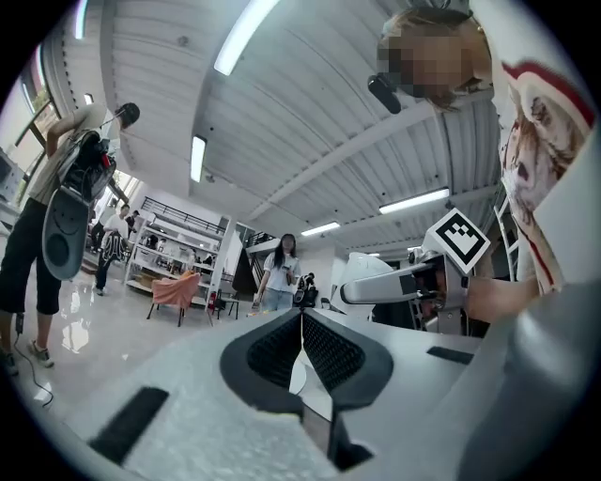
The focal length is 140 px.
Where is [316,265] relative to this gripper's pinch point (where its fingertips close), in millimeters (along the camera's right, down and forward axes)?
(597, 942, 5476)

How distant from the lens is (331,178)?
2.466m

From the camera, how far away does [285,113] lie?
143.7cm

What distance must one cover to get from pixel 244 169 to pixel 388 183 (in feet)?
8.969

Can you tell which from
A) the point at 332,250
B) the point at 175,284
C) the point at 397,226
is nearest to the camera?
the point at 175,284

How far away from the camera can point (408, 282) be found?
0.126 meters

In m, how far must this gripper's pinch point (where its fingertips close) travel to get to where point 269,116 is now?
2.229

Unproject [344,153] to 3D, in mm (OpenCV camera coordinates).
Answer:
(606, -1248, 1800)

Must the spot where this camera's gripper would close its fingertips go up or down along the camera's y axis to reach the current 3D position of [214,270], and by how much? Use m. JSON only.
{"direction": "down", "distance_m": 0.702}

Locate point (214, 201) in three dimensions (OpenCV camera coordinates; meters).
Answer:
(-2.624, -1.178, 3.797)

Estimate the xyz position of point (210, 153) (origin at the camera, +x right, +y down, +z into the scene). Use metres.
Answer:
(-1.681, -1.612, 2.114)

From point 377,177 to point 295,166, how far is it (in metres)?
1.464

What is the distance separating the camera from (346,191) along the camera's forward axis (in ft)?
8.856

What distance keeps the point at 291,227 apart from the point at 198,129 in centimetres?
368.1

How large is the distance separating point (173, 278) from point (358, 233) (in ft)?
17.222

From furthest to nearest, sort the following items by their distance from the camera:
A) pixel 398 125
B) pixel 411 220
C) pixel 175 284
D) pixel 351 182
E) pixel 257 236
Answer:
1. pixel 257 236
2. pixel 411 220
3. pixel 351 182
4. pixel 175 284
5. pixel 398 125

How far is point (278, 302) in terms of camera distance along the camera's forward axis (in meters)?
1.707

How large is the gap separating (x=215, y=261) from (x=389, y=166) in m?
4.283

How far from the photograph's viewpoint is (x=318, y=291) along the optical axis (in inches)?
204.04

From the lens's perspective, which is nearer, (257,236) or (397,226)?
(397,226)

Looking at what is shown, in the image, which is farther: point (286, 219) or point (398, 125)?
point (286, 219)

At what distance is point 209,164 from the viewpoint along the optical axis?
2396 mm

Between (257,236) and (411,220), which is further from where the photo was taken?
(257,236)

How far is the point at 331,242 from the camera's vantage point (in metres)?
5.498

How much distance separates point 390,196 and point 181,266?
603.9 centimetres

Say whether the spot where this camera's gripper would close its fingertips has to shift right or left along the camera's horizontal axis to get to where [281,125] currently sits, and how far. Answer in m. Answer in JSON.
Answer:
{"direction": "left", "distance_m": 0.288}

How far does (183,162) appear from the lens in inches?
88.41
